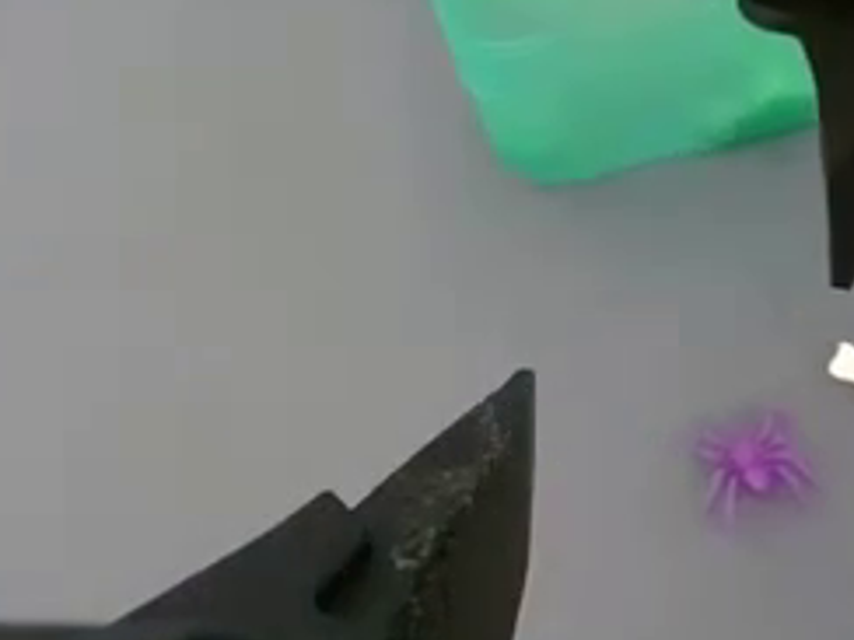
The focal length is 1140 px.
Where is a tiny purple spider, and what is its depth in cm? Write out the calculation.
Pixel: (750, 452)
Endpoints: (708, 479), (795, 450)
Size in the image = sqrt((795 - 708)^2 + (479 - 450)^2) = 92 px
Actual size: about 2.3 cm
Distance = focal length * actual size / size in the image = 1140 * 2.3 / 92 = 28.5 cm
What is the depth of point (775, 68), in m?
0.307
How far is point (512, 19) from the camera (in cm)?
37.3
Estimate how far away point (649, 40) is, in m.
0.285
